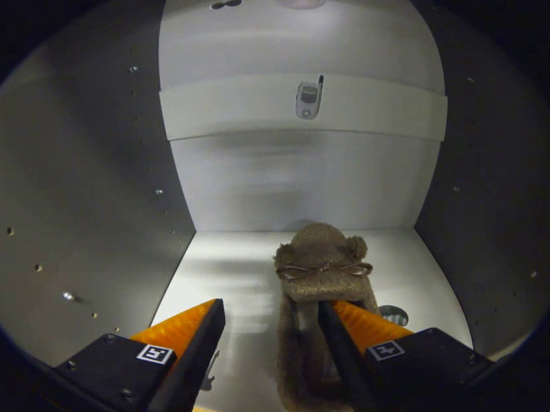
Relative to the camera, pixel (211, 214) is deeper than pixel (302, 118) by 8 centimeters.
The back wall at (300, 178) appears at a camera distance of 24 centimeters.
The cabinet floor at (228, 264) sits 24 centimeters from the camera.
The distance between the camera and pixel (274, 126) comes out to 21 centimeters.
The camera depth at pixel (96, 259) is 12 centimeters.
Comparing pixel (197, 116) with pixel (239, 317), the nearer to the camera is pixel (239, 317).
